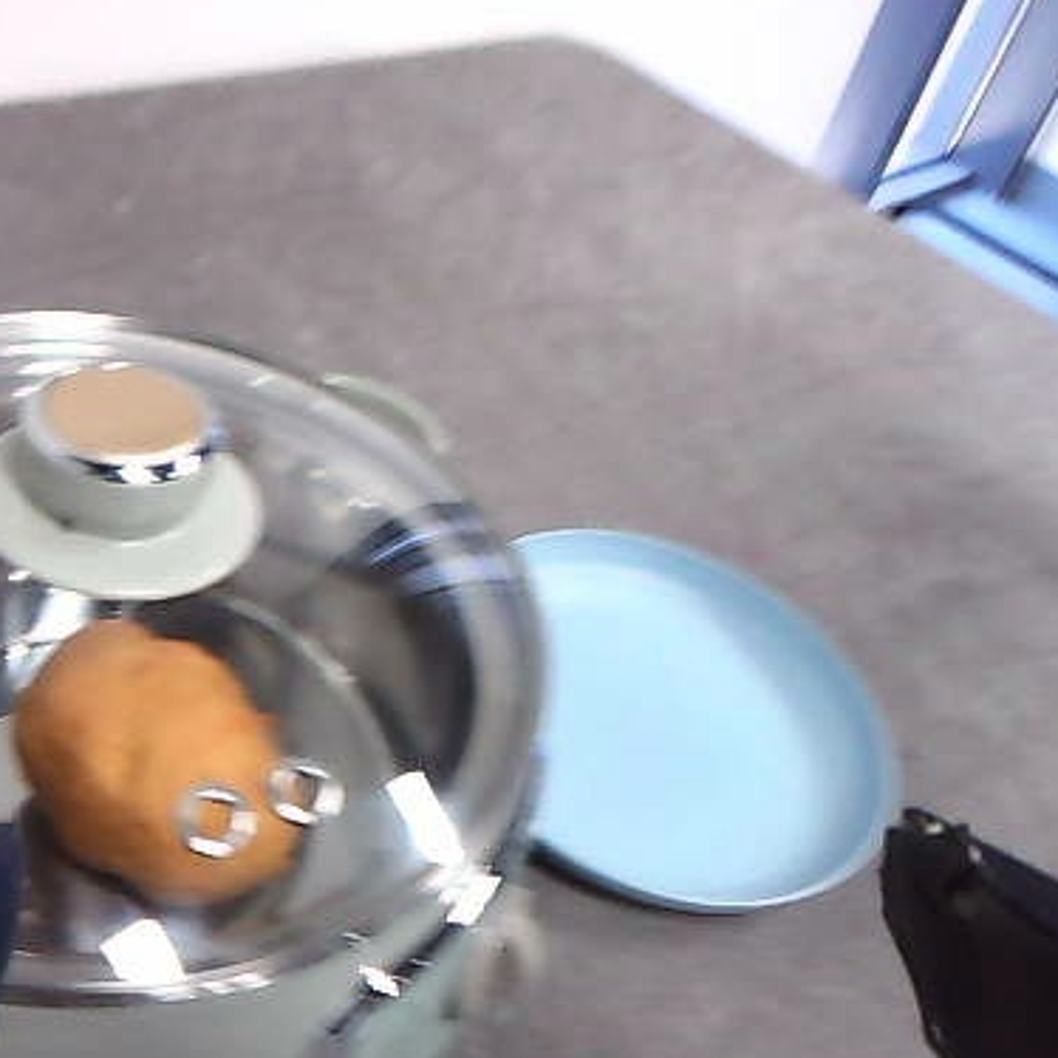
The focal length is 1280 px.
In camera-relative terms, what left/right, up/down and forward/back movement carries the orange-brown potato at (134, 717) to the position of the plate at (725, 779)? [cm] right 20.2 cm; down 4.1 cm; forward 16.8 cm
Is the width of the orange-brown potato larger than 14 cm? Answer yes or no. no
